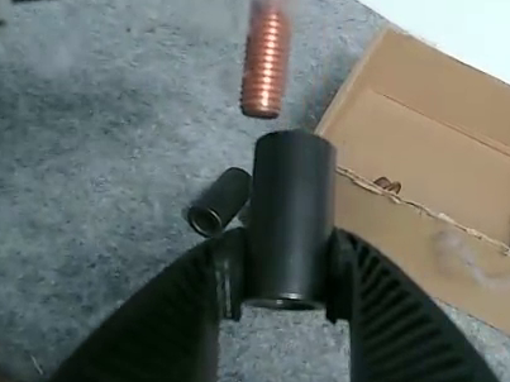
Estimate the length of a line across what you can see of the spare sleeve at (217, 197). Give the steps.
Physical span ≈ 1.8 cm
Edges: (208, 188), (234, 215)
Apparent span = √((234 - 208)² + (215 - 188)²) = 37 px
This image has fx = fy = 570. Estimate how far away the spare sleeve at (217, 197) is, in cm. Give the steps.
Distance from the camera = focal length · physical span / apparent span = 570 · 1.8 / 37 = 27.7 cm
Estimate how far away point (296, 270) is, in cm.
12.1
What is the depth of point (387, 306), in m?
0.10
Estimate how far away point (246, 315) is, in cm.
23.5
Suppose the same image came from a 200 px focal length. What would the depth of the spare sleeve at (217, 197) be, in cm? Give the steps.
Distance from the camera = focal length · physical span / apparent span = 200 · 1.8 / 37 = 9.7 cm
